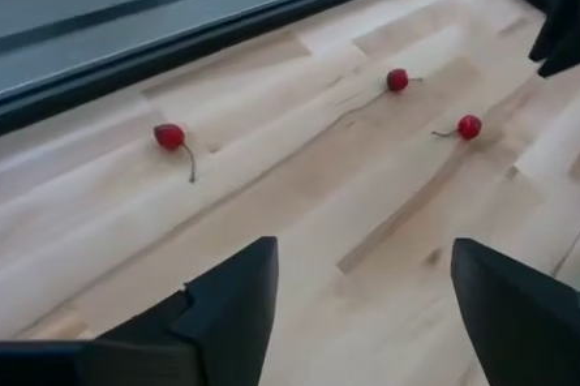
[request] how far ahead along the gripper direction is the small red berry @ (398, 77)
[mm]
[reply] Close to 347mm.
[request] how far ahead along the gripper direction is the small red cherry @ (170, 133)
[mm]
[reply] Close to 219mm.
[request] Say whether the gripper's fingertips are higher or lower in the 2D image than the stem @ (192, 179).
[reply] In the 2D image, the gripper's fingertips appear lower than the stem @ (192, 179).
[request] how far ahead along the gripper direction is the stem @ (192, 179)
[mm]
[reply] Close to 208mm.
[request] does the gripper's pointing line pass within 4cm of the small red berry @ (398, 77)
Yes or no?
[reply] No.
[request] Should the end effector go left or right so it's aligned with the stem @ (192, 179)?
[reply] That's left.
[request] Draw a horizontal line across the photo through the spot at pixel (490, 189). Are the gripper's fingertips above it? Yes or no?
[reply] No.
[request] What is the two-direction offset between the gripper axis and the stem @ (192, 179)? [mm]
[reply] You'd move 115mm to the left and 53mm down.
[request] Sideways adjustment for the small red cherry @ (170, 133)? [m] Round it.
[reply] Maybe 0.13m to the left.
